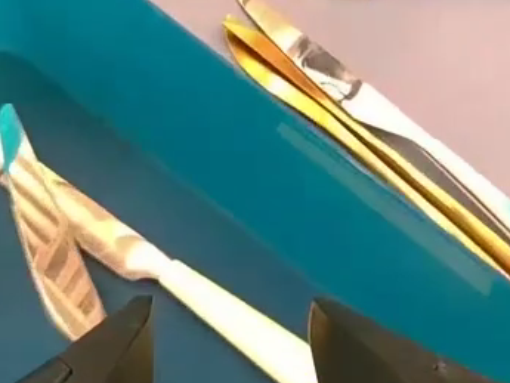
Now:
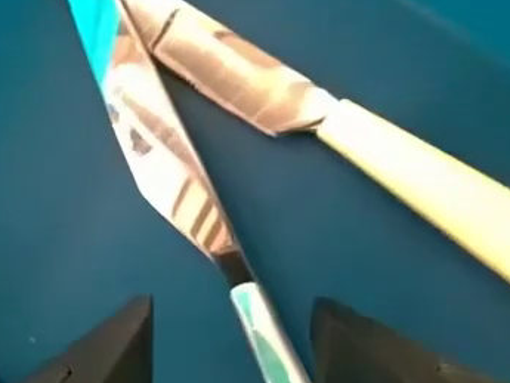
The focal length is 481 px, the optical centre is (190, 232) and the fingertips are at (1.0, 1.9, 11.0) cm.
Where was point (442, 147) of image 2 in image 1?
[235, 294]
